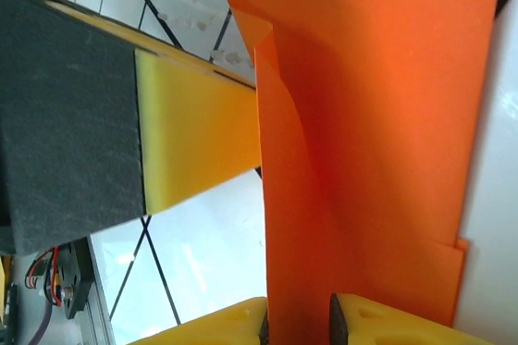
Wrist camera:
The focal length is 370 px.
Operator: Test item: indicate whether the sheet at x=388, y=121 is located left or right of the gripper.
Robot: Right
Operator: Estimate the distance between the camera and the sheet at x=388, y=121.
Robot: About 91 millimetres
Operator: To line the tool tip up with the sheet at x=388, y=121, do you move up or down in the image?
Robot: Up
